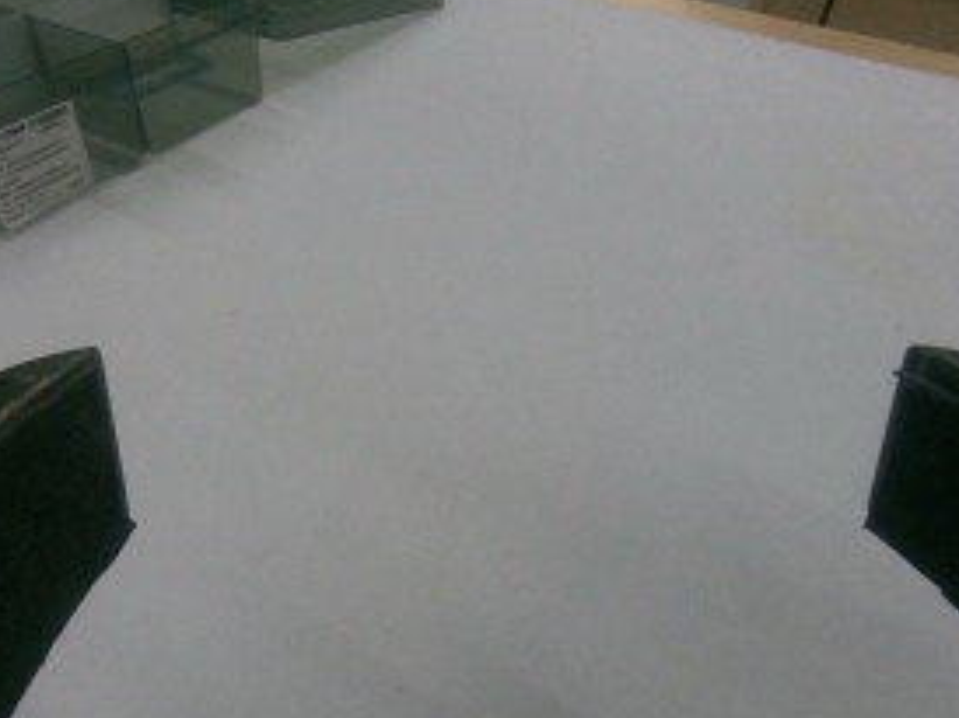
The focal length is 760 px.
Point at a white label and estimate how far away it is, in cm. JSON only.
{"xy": [29, 155], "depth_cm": 22.8}
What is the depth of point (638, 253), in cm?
23.9
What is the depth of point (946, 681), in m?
0.14
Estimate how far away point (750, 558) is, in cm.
16.0
